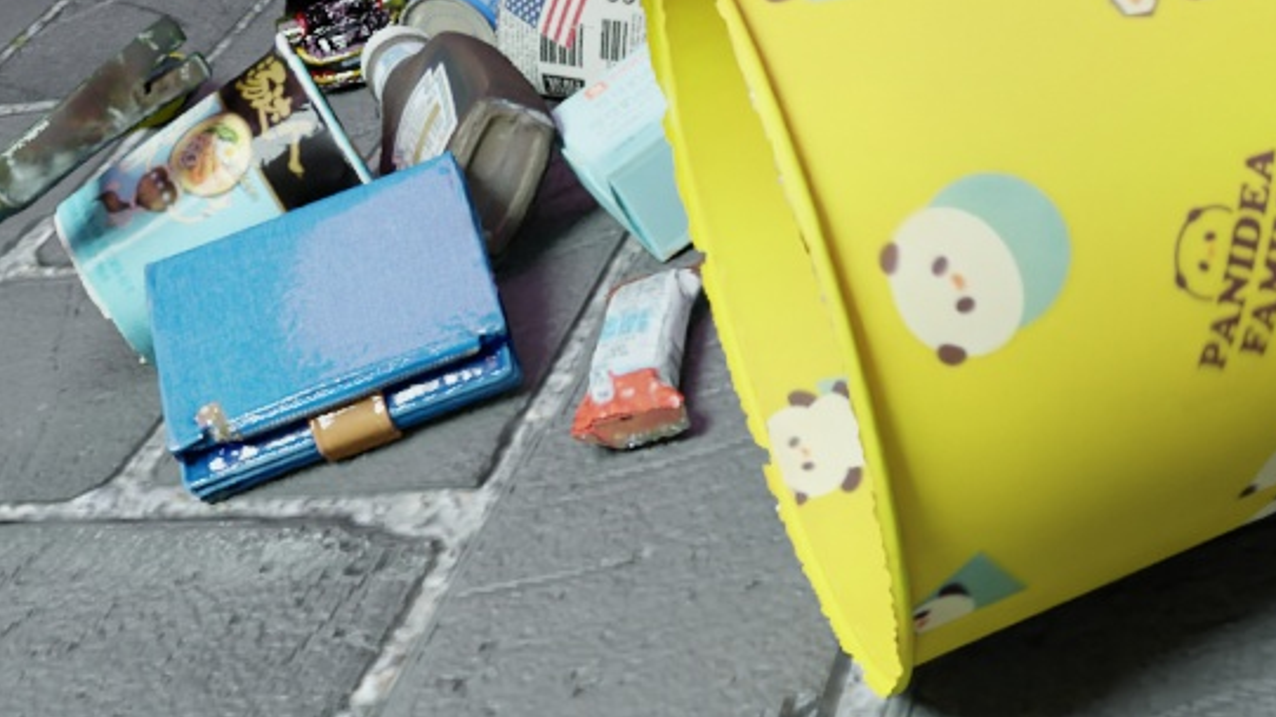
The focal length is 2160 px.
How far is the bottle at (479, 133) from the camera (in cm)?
96.2
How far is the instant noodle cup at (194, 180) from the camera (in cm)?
90.6
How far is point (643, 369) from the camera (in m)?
0.785
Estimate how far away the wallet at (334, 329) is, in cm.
82.9
